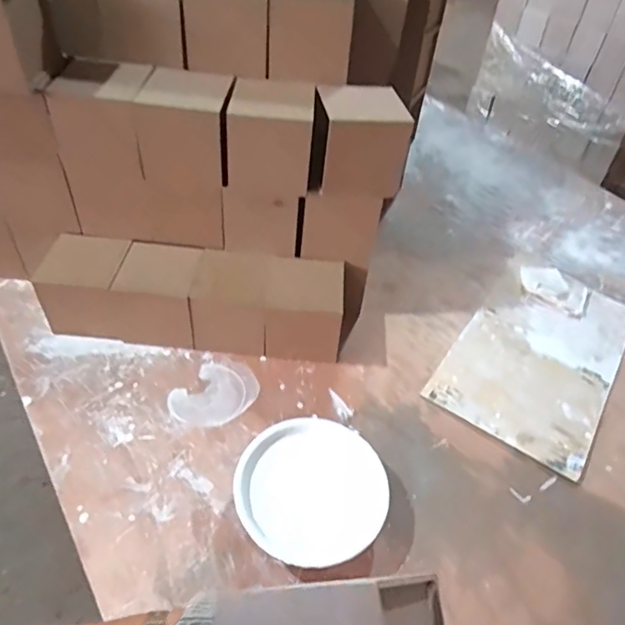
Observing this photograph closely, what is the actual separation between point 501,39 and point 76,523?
7.219ft

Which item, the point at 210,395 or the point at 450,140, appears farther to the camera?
the point at 450,140

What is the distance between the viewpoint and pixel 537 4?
190.8 cm

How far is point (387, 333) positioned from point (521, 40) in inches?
68.03

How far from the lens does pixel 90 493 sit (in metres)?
0.62

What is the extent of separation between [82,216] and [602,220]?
40.39 inches

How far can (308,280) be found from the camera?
0.80m

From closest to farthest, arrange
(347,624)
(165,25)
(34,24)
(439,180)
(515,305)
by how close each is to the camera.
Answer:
(347,624) → (34,24) → (165,25) → (515,305) → (439,180)

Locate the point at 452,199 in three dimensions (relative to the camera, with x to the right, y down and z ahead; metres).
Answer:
(0.307, -0.248, 1.135)

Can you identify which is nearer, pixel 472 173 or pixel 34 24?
pixel 34 24

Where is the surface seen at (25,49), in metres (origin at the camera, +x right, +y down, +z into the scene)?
(-0.351, -0.322, 0.632)

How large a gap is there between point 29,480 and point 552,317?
1.29 m

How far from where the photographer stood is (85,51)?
2.326ft

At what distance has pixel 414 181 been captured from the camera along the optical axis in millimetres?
1175

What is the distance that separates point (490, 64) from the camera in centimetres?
211.1

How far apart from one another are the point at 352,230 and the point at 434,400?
276 mm

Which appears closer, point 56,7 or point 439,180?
point 56,7

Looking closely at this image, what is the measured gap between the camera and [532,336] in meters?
0.86

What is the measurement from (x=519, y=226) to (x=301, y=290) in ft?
1.76

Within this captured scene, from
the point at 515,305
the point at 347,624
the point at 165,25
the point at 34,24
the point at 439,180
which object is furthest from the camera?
the point at 439,180

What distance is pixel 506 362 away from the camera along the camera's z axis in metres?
0.81

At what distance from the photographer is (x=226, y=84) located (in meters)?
0.71

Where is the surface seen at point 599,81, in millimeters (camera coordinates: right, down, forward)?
(1044, -841, 1881)
